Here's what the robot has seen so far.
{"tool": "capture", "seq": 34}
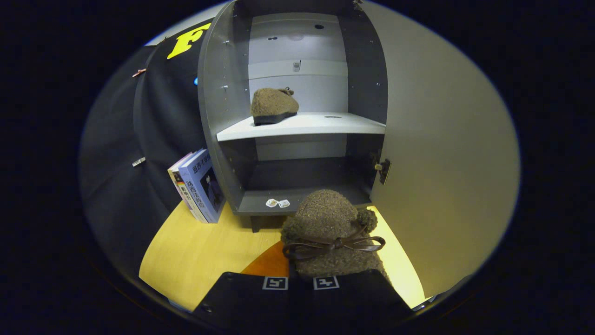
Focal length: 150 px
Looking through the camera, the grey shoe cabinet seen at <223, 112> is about 26.6 cm away.
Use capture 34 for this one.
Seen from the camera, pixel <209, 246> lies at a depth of 34.5 cm.
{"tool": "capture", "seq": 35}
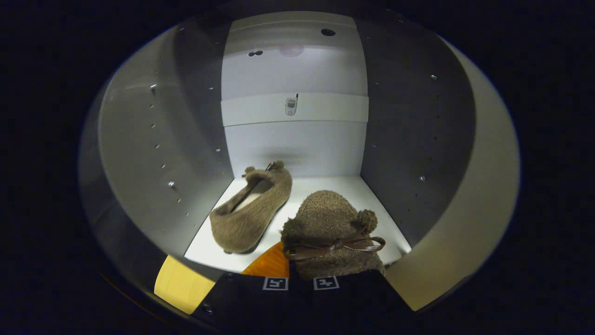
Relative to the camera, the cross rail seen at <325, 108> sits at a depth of 29.2 cm.
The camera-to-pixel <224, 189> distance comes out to 32.7 cm.
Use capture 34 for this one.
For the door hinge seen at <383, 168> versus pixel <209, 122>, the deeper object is the door hinge seen at <383, 168>.
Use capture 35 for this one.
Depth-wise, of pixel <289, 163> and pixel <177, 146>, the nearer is pixel <177, 146>.
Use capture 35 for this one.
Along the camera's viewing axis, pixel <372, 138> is 28.9 cm out.
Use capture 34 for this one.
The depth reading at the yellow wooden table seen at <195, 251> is 31.7 cm.
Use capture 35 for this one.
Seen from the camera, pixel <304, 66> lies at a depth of 24.6 cm.
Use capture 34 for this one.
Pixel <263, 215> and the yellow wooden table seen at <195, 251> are 28.3 cm apart.
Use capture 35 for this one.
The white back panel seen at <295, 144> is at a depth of 33.6 cm.
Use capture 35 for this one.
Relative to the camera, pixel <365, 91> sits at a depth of 26.9 cm.
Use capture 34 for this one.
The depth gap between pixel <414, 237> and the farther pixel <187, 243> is 15.8 cm.
